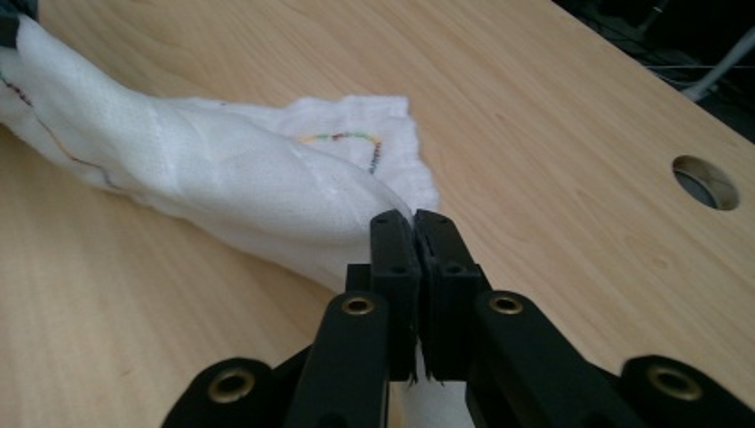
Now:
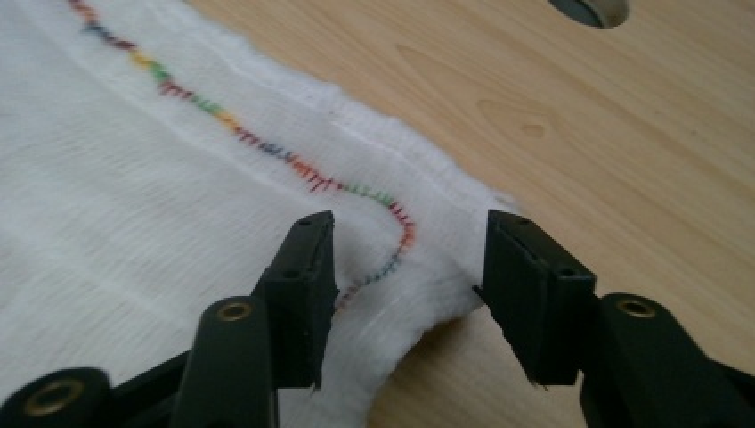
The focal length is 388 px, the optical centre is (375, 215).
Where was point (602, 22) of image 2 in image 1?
[717, 204]
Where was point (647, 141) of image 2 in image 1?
[743, 293]
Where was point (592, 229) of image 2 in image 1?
[695, 336]
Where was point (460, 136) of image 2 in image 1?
[612, 254]
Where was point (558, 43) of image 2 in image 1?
[683, 212]
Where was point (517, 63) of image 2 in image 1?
[653, 219]
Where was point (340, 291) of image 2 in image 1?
hidden
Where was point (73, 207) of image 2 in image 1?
hidden
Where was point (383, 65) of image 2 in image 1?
[569, 200]
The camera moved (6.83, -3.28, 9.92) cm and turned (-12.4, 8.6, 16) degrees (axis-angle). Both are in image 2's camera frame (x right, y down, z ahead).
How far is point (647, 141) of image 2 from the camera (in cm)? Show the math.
Match in image 1: (743, 293)
Lens distortion: small
Without the rotation = (743, 293) rotated by (12.4, -8.6, -16) degrees = (643, 120)
Disparity in y = 120 - 141 = -21 px
Pixels from centre = 120 - 215 = -95 px
Depth = (focal length × move down - pixels from centre × move ahead) / disparity = (388 × (-3.28) - (-95) × 9.92) / (-21) = (-1272.64 - (-942.4)) / (-21) = -330.24 / (-21) = 15.7 cm
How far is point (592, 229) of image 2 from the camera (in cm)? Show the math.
Match in image 1: (695, 336)
Lens distortion: small
Without the rotation = (695, 336) rotated by (12.4, -8.6, -16) degrees = (610, 169)
Disparity in y = 169 - 229 = -60 px
Pixels from centre = 169 - 215 = -46 px
Depth = (focal length × move down - pixels from centre × move ahead) / disparity = (388 × (-3.28) - (-46) × 9.92) / (-60) = (-1272.64 - (-456.32)) / (-60) = -816.32 / (-60) = 13.6 cm
